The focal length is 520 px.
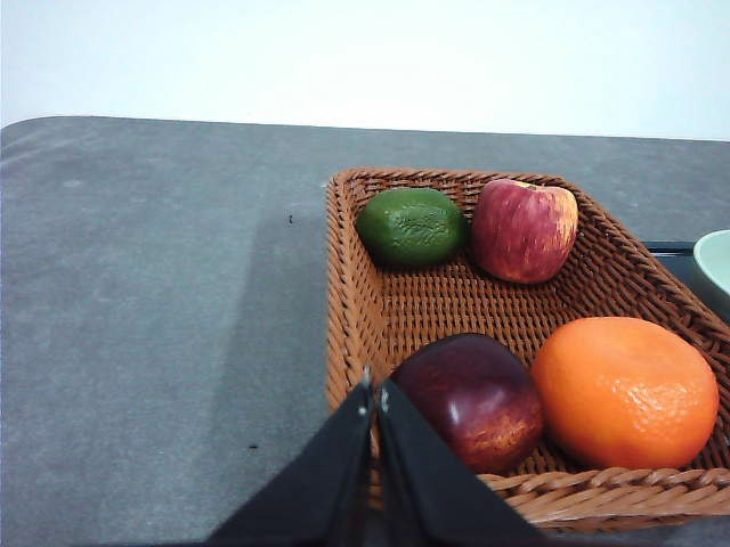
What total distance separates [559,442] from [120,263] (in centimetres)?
32.6

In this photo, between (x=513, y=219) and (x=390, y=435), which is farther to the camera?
(x=513, y=219)

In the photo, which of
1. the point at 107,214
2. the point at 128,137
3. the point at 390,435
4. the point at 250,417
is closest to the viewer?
the point at 390,435

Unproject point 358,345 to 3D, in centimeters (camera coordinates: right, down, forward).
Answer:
(-0.9, 3.3, 23.1)

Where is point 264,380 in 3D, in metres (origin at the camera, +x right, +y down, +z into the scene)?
(-0.066, 0.062, 0.297)

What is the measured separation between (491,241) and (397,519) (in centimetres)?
27.8

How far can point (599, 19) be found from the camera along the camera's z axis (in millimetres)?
672

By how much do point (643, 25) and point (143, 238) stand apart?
2.181ft

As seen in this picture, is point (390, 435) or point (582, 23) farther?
point (582, 23)

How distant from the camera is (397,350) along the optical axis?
0.308 metres

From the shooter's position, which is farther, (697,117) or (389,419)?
(697,117)

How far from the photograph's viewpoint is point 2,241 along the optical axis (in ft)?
1.325

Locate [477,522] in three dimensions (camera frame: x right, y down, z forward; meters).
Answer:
(0.014, 0.035, 0.072)

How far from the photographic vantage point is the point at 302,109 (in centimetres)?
70.2

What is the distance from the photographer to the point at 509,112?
0.729 metres

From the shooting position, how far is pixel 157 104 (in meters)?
0.680

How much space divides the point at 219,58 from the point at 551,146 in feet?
1.474

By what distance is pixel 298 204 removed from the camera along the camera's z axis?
1.634 feet

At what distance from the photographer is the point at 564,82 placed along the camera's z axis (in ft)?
2.337

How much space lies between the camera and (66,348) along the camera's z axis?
0.308 metres

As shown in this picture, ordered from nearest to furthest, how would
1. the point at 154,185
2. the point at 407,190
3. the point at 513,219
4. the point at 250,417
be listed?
the point at 250,417 < the point at 513,219 < the point at 407,190 < the point at 154,185

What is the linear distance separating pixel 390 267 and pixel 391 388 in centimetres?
25.8

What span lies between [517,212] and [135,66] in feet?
1.810
